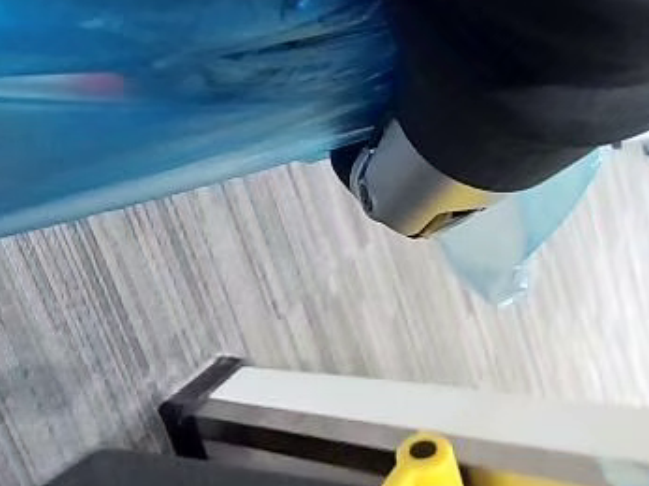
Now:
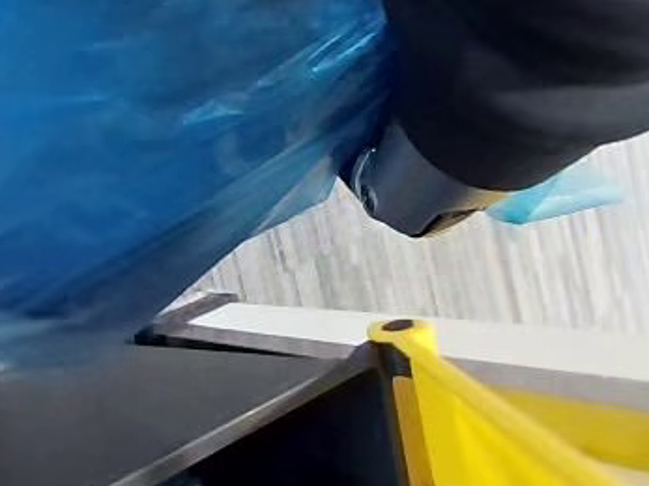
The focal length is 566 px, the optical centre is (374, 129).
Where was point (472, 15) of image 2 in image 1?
on the gripper
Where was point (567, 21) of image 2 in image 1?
on the gripper
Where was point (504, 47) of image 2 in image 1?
on the gripper
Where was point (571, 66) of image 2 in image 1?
on the gripper
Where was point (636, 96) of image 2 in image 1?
on the gripper
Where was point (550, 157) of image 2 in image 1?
on the gripper
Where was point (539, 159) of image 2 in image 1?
on the gripper
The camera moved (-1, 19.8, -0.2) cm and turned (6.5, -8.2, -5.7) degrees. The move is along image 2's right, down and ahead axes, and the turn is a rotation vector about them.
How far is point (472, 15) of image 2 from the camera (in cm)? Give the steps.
Same point in image 1: it moves with the camera, so can't triangulate
Estimated depth ≈ 7.5 cm
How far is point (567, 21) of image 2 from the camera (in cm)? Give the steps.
Same point in image 1: it moves with the camera, so can't triangulate
Estimated depth ≈ 6.7 cm
